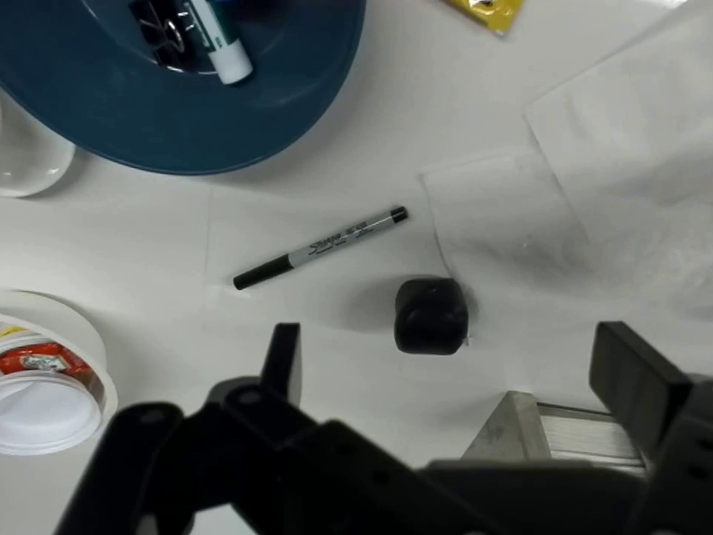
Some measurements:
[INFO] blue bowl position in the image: (113,96)
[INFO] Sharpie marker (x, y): (319,249)
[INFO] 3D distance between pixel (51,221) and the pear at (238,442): Not visible
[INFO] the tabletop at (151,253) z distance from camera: 0.393 meters
